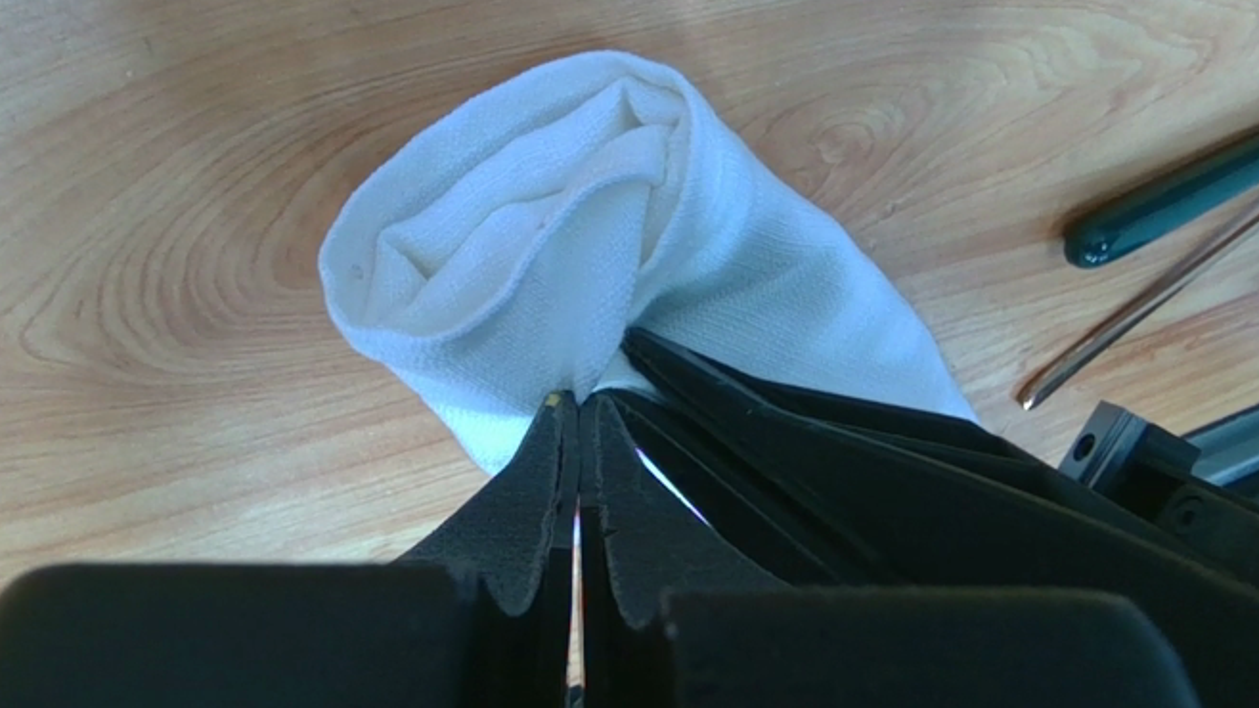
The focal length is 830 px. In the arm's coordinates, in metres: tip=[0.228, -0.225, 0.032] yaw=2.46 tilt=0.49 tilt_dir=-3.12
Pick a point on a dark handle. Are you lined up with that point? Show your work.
Dark handle: at (1214, 178)
Going straight down, the gripper lands at: (525, 323)
Gap right in the picture ~ 0.193 m
Gap up in the picture ~ 0.008 m
Picture right, in the arm's axes = (cos(yaw), sin(yaw)) = (cos(2.46), sin(2.46)) = (-0.777, 0.630)
Picture up, in the arm's axes = (-sin(yaw), cos(yaw)) = (-0.630, -0.777)
Move = gap right * picture right + gap up * picture up = 0.193 * (-0.777, 0.630) + 0.008 * (-0.630, -0.777) = (-0.155, 0.115) m
Target = tip + move = (0.228, -0.225) + (-0.155, 0.115) = (0.073, -0.110) m
Distance to move = sqrt((-0.155)**2 + 0.115**2) = 0.193 m
Lined up (within 0.02 m)? 0.193 >= 0.02, so no
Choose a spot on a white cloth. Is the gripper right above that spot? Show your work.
White cloth: at (574, 217)
Going straight down, the gripper lands at: (525, 323)
Gap right in the picture ~ 0.002 m
Gap up in the picture ~ 0.036 m
Picture right, in the arm's axes = (cos(yaw), sin(yaw)) = (cos(2.46), sin(2.46)) = (-0.777, 0.630)
Picture up, in the arm's axes = (-sin(yaw), cos(yaw)) = (-0.630, -0.777)
Move = gap right * picture right + gap up * picture up = 0.002 * (-0.777, 0.630) + 0.036 * (-0.630, -0.777) = (-0.024, -0.027) m
Target = tip + move = (0.228, -0.225) + (-0.024, -0.027) = (0.204, -0.252) m
Distance to move = sqrt((-0.024)**2 + (-0.027)**2) = 0.036 m
Lined up (within 0.02 m)? 0.036 >= 0.02, so no
